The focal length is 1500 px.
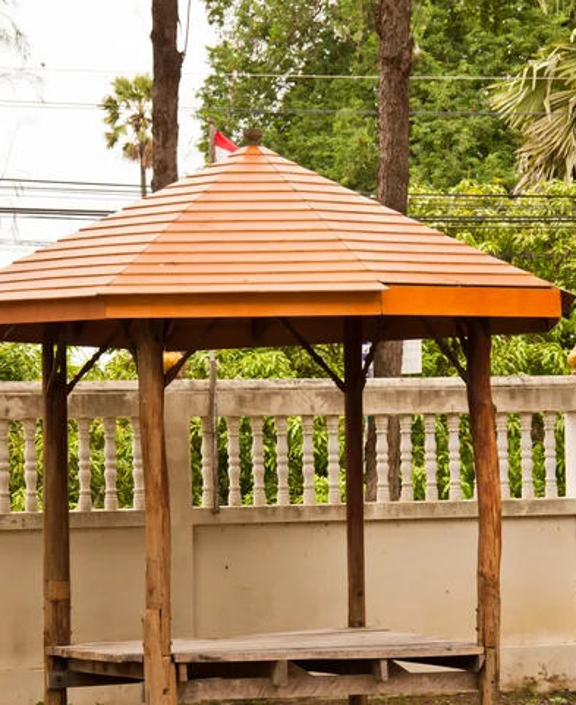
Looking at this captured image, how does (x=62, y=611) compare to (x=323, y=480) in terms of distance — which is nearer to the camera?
(x=62, y=611)

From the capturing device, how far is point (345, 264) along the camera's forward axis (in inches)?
296

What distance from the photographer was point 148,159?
124ft

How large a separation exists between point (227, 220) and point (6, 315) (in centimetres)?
126

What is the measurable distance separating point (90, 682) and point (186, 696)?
90 centimetres

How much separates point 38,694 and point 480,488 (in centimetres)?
317

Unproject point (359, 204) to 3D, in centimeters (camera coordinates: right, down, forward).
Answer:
(40, -83, 844)

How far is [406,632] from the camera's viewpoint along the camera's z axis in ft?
32.5

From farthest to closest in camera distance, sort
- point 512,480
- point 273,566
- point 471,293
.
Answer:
point 512,480 → point 273,566 → point 471,293

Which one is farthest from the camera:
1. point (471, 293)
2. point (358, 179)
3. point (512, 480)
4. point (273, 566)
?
point (358, 179)

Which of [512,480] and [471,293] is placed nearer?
[471,293]

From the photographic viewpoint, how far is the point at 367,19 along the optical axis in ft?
107

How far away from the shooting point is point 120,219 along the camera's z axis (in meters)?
8.35

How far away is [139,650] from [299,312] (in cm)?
216

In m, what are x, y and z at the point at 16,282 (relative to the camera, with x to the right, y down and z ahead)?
(-1.44, -0.37, 7.98)

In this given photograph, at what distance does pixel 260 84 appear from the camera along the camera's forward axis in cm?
3341

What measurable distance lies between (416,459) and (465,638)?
8.42 meters

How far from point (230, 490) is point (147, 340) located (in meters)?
2.27

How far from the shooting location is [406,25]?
1168cm

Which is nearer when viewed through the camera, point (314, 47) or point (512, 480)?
point (512, 480)

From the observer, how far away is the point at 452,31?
33.1 metres

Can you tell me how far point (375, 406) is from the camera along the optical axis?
9875 mm

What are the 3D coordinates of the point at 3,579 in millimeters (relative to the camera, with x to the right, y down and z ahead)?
(-1770, 1414, 9314)
